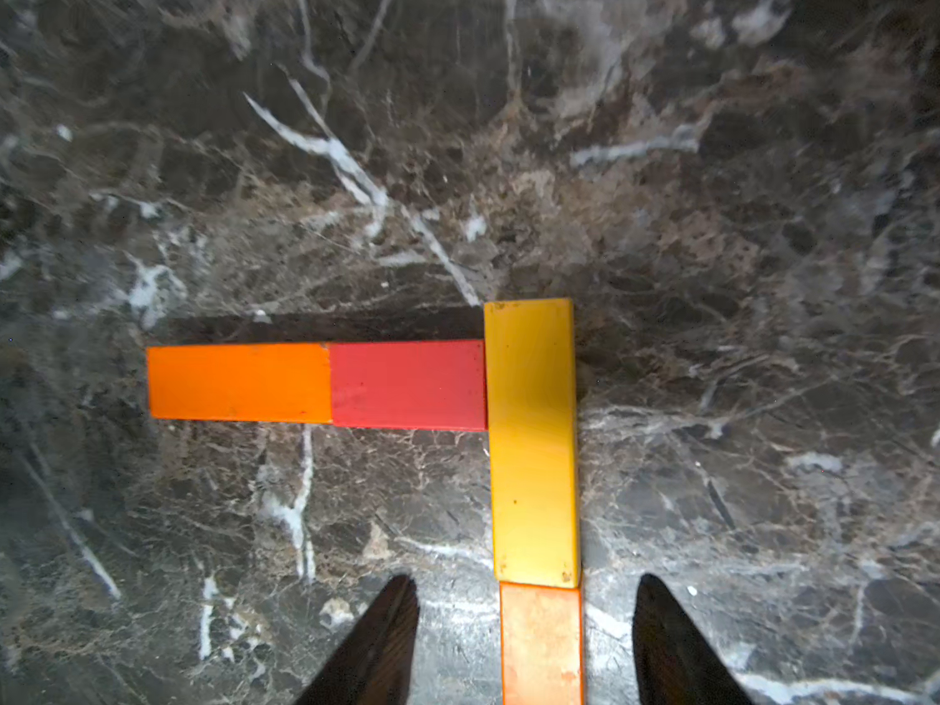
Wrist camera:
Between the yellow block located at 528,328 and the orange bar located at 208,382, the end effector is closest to the yellow block.
